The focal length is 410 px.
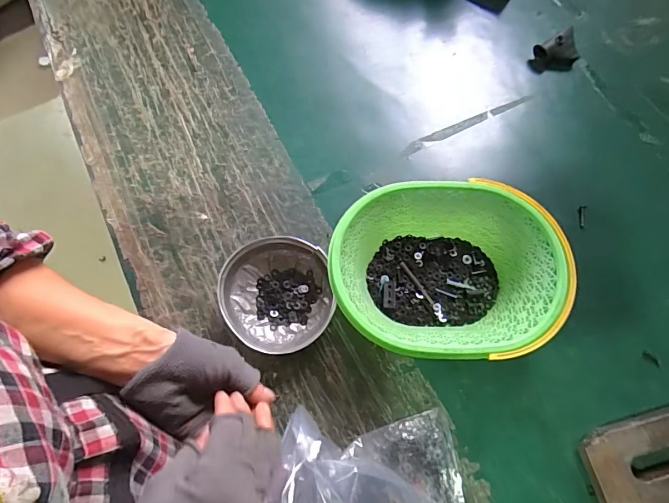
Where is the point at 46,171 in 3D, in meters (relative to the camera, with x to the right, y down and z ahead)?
(-1.119, -0.312, 1.595)

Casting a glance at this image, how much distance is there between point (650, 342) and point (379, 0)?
0.680 meters

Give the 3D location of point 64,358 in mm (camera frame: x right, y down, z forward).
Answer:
(-215, 85, 327)

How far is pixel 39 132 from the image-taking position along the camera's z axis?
158.0cm

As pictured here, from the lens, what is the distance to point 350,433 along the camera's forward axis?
1.569 ft

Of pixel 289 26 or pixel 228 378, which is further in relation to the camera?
pixel 289 26

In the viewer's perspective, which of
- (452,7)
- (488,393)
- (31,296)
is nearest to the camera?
(31,296)

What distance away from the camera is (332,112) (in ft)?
2.108

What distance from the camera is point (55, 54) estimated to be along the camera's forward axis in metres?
0.677

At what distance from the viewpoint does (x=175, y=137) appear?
24.29 inches

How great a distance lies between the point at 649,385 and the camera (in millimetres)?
498

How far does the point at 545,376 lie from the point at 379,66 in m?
0.521

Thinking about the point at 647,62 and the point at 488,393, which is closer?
the point at 488,393

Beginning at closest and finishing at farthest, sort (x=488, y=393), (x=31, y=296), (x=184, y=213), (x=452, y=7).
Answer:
1. (x=31, y=296)
2. (x=488, y=393)
3. (x=184, y=213)
4. (x=452, y=7)

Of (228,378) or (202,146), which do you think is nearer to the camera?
(228,378)

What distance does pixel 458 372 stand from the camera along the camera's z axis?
506 millimetres

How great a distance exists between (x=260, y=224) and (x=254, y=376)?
0.244m

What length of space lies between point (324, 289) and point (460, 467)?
259 millimetres

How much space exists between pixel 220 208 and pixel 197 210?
3.1 cm

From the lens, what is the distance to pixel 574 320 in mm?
526

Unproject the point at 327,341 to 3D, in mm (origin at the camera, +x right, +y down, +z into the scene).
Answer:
(-9, 113, 518)

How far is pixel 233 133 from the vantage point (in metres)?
0.619

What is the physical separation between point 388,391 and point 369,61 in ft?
1.685
